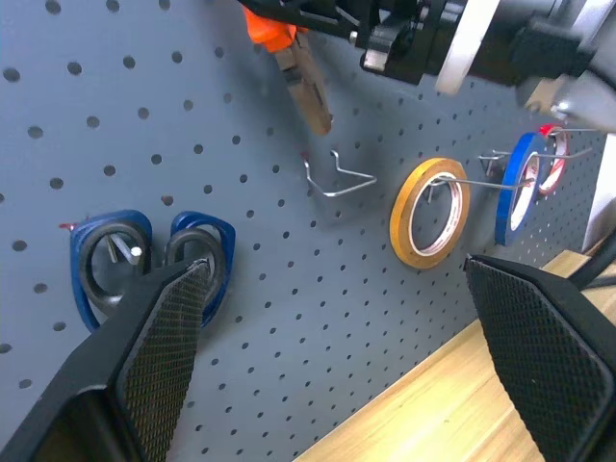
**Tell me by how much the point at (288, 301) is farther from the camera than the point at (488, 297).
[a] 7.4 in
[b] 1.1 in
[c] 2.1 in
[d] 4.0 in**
[a] 7.4 in

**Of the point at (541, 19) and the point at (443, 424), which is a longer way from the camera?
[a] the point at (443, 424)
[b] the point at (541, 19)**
[a] the point at (443, 424)

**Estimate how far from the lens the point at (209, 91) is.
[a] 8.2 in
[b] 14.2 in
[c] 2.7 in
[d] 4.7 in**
[a] 8.2 in

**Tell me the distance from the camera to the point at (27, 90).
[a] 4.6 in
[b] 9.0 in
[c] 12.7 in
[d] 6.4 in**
[d] 6.4 in

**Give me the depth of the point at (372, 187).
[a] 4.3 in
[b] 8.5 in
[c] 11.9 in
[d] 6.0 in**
[c] 11.9 in

